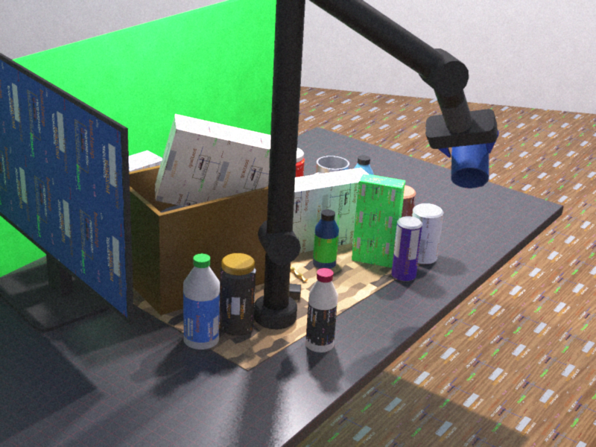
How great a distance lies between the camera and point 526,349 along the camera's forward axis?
115.57 inches

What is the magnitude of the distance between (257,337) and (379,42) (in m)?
0.605

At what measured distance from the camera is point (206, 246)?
187.4 centimetres

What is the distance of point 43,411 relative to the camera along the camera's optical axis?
1.608 metres

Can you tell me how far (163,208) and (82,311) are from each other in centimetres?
28.6

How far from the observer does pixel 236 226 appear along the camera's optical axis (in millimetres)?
1897

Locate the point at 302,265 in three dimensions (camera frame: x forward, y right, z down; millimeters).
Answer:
(2080, 9, 91)

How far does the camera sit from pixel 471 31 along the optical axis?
470.0 cm

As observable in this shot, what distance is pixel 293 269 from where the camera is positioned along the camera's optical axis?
80.46 inches

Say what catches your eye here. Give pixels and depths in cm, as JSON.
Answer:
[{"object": "jar", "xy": [237, 294], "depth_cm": 178.1}, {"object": "can", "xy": [407, 249], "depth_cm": 200.0}]

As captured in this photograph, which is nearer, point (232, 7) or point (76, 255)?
point (76, 255)

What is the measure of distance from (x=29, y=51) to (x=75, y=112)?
11.982 feet

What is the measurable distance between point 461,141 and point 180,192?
55.7 centimetres

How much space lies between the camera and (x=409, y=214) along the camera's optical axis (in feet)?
7.077

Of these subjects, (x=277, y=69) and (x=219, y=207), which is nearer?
(x=277, y=69)

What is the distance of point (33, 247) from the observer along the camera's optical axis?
2.250 m

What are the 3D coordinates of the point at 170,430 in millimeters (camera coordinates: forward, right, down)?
(1581, -211, 342)

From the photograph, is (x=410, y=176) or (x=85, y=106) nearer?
(x=85, y=106)
